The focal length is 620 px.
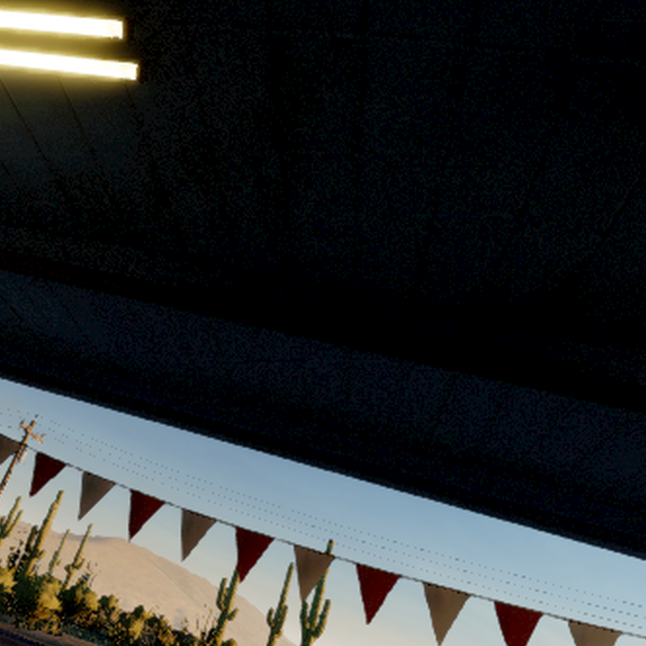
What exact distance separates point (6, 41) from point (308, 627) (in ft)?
155

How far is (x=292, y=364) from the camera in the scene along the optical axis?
4.57 m

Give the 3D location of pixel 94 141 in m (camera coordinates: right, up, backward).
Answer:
(-1.12, 0.88, -2.86)

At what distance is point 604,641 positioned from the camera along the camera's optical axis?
4.78 metres

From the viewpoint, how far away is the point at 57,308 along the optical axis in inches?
189

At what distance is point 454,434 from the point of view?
492 cm

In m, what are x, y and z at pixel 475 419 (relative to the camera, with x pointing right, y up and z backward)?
(1.02, -0.66, -4.57)

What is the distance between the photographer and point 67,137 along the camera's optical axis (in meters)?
2.88

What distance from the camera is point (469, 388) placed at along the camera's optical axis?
4.17 meters

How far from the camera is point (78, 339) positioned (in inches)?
209

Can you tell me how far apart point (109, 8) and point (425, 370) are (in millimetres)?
2839

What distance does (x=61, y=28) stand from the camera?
2.03m

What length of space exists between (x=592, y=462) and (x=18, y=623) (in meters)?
24.0

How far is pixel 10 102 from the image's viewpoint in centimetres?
275

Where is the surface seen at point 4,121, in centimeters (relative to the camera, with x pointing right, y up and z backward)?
(-160, 101, -288)
